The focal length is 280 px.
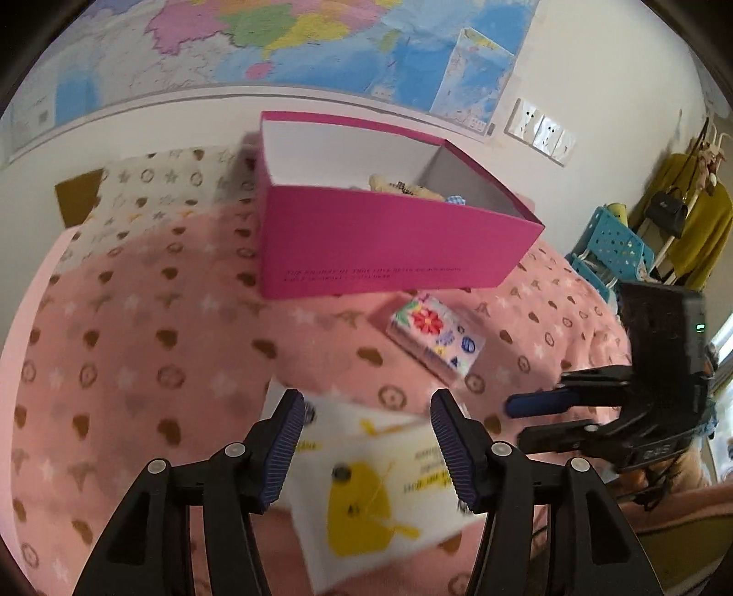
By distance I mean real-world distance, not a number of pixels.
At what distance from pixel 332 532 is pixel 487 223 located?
0.261 m

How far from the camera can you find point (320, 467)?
0.134 meters

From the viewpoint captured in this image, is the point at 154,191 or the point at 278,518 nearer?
the point at 278,518

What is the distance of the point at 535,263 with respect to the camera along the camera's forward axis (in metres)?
0.421

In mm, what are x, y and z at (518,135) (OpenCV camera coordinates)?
(306, -379, 421)

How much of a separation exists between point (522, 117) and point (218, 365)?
24.84 inches

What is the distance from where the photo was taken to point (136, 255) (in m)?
0.213

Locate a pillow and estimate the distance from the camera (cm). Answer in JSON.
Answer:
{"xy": [160, 193], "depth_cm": 28.0}

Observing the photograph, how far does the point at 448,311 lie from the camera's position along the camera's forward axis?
0.780 feet

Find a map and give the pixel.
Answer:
[320, 41]

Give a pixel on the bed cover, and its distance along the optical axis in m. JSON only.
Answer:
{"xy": [137, 366], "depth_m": 0.151}

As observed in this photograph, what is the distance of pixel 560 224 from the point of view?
682 millimetres

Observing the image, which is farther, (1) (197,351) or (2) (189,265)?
(2) (189,265)

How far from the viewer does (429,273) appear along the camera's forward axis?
0.881ft

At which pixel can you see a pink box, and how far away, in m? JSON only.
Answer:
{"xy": [393, 239], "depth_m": 0.216}

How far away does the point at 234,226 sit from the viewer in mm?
280

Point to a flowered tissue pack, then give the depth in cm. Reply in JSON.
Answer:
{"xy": [435, 339], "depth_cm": 21.2}

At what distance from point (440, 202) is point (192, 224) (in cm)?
26.7

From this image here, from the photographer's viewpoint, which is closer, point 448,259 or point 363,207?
point 363,207

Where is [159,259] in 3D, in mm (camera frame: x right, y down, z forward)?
(-207, -62, 220)

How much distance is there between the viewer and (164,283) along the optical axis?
204mm

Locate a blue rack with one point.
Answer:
(614, 247)

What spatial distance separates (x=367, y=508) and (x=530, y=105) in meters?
0.661
